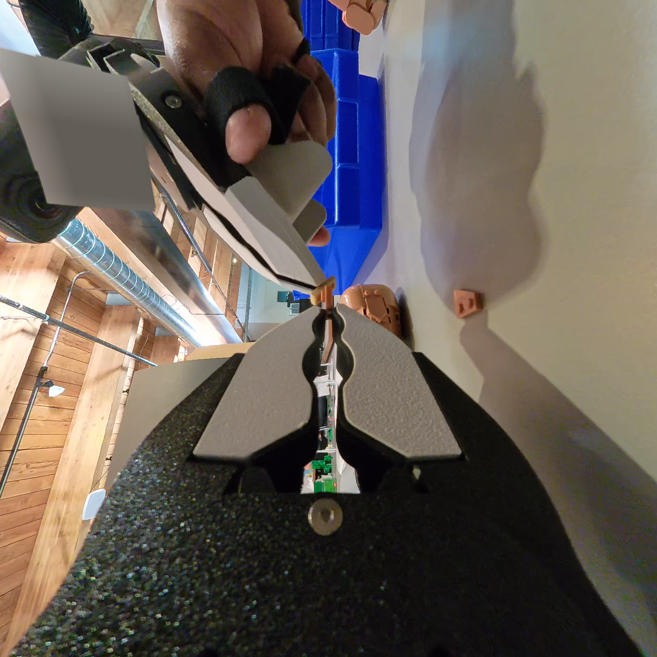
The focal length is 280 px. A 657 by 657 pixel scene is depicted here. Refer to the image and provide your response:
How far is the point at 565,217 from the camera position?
8.5 centimetres

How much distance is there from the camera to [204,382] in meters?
0.084

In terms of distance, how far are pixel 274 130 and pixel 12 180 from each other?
0.122m

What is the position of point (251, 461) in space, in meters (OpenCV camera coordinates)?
(-0.018, 0.030, 0.063)

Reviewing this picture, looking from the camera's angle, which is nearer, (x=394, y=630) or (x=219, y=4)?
(x=394, y=630)

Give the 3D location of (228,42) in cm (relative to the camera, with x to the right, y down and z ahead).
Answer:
(-4.6, -13.0, 12.5)

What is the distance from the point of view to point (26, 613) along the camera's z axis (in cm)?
249.1

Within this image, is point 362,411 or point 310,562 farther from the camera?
point 362,411

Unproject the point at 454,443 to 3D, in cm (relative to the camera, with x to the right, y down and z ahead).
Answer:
(3.0, 2.8, 6.7)

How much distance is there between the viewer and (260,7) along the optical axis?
14.6 cm

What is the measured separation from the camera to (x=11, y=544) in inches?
97.48

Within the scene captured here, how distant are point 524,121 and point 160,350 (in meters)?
5.463

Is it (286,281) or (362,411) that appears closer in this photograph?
(362,411)

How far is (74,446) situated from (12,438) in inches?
23.74

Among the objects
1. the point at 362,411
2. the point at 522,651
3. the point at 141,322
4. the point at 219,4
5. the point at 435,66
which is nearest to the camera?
the point at 522,651

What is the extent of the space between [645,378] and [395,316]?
15.9 centimetres

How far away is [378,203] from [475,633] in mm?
312

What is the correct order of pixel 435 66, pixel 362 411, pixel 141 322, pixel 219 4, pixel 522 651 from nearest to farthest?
pixel 522 651 → pixel 362 411 → pixel 219 4 → pixel 435 66 → pixel 141 322

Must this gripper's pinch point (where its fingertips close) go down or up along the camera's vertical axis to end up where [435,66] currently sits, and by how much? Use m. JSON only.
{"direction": "up", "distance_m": 0.156}

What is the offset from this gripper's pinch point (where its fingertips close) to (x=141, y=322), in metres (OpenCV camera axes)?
(-2.903, -0.078, 4.145)

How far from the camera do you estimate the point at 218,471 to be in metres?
0.061

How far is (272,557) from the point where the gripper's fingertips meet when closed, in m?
0.110

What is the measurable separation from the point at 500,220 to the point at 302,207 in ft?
0.282

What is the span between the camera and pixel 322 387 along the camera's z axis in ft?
6.564

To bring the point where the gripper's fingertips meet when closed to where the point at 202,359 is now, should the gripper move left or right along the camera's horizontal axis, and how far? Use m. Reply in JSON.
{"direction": "left", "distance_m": 0.305}

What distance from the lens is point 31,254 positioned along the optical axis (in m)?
2.390

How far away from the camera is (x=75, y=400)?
3147 millimetres
